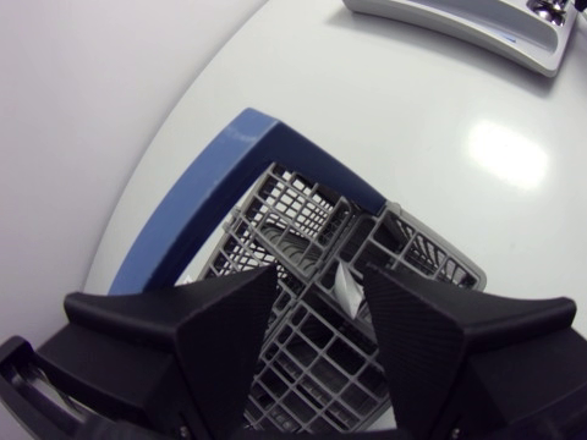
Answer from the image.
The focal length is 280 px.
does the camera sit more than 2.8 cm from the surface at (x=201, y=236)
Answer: yep
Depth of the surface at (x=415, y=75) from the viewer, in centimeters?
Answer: around 27.3 cm
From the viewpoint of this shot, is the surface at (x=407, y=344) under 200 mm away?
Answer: yep
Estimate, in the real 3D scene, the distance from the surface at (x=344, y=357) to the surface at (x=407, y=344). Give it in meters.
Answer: around 0.076 m
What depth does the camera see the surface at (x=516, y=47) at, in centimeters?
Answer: around 17.4 cm
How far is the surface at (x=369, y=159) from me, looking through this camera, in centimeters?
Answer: around 27.8 cm
